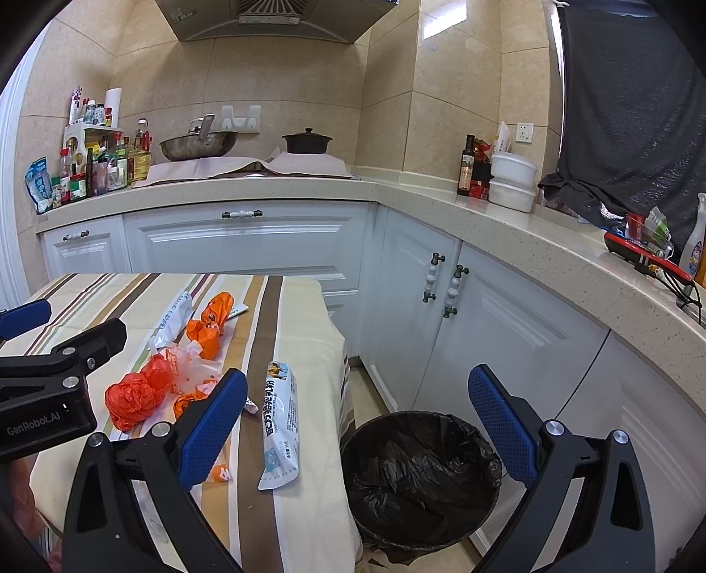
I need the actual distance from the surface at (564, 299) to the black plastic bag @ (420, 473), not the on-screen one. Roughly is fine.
roughly 38 centimetres
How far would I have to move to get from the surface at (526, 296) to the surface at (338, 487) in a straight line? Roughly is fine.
Roughly 38 centimetres in a straight line.
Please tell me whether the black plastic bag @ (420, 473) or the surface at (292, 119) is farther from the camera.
The surface at (292, 119) is farther.
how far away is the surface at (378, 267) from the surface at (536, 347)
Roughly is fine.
approx 58 centimetres
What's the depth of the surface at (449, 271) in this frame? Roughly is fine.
Somewhere near 55 centimetres.
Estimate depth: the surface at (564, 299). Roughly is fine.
31 centimetres, roughly.
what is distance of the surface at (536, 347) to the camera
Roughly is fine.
Maybe 36 centimetres.
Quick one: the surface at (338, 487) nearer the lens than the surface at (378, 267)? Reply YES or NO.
YES.
